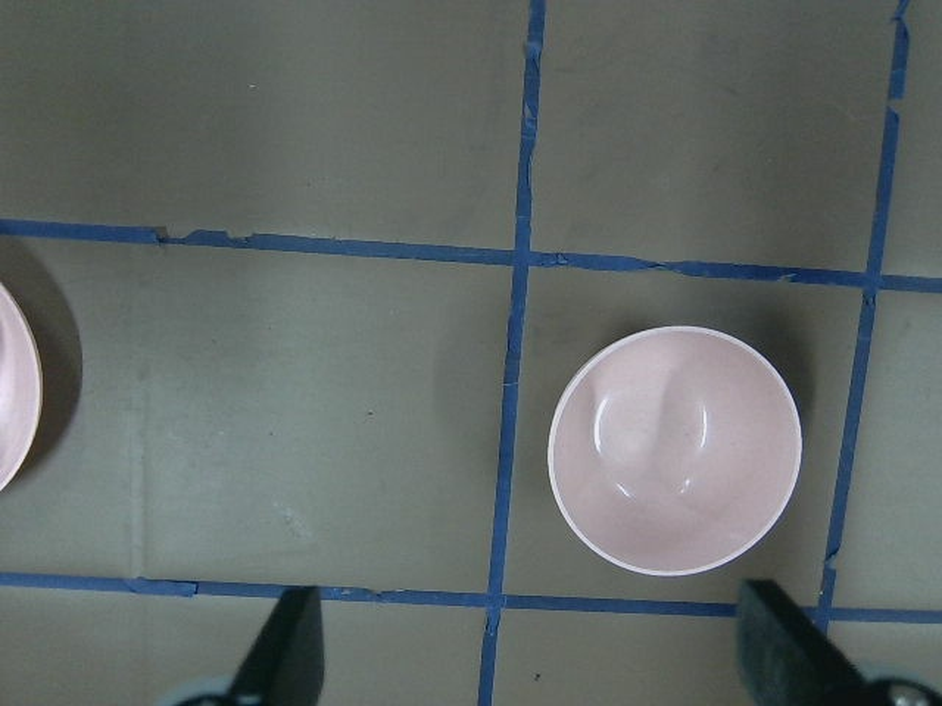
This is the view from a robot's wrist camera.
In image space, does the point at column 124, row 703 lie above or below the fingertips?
Below.
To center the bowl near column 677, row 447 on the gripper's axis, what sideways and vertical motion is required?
124 mm right, 33 mm down.
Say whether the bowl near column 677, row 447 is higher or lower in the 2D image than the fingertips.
Higher.
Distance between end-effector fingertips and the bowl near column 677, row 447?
324 mm.
